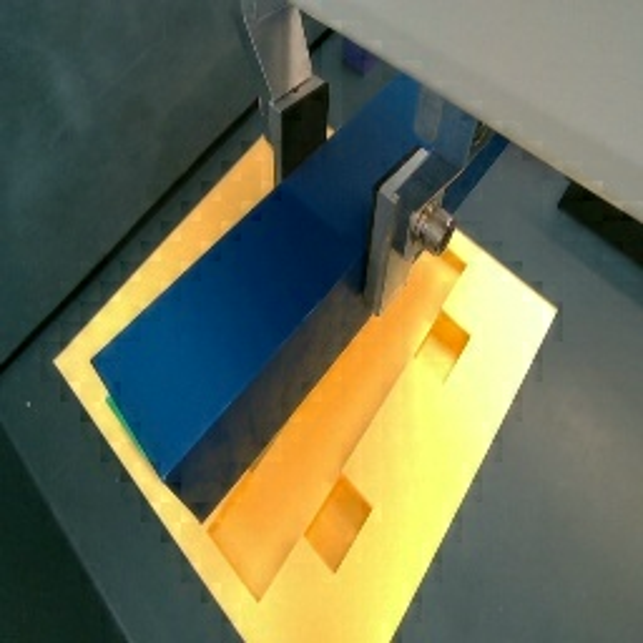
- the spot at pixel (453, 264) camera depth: 10.7 inches.
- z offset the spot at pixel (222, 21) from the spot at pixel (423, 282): 3.8 inches.
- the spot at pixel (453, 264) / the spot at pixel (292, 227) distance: 7.0 inches.
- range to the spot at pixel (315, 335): 4.9 inches.
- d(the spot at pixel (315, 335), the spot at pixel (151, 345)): 1.9 inches.
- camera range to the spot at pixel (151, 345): 4.2 inches.
